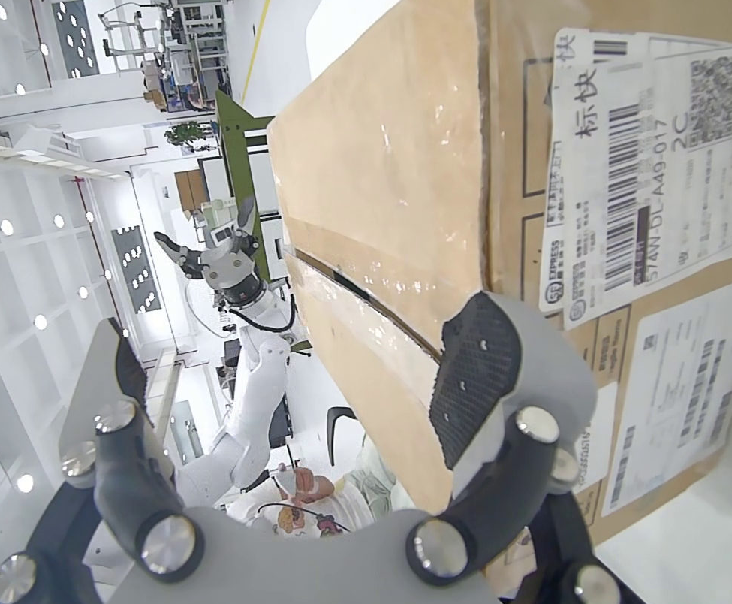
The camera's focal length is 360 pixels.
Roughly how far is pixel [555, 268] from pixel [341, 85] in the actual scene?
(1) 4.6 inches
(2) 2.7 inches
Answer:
(1) 4.6 inches
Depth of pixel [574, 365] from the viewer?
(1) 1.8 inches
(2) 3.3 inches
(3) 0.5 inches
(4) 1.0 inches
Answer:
(2) 3.3 inches
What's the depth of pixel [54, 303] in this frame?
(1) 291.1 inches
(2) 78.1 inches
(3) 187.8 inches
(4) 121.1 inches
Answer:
(3) 187.8 inches
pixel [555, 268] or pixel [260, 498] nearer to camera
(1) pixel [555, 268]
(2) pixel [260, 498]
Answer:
(1) pixel [555, 268]
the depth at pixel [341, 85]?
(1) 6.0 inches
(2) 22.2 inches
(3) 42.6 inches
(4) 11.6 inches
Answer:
(1) 6.0 inches
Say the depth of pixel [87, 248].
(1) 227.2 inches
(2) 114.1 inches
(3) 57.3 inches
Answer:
(1) 227.2 inches
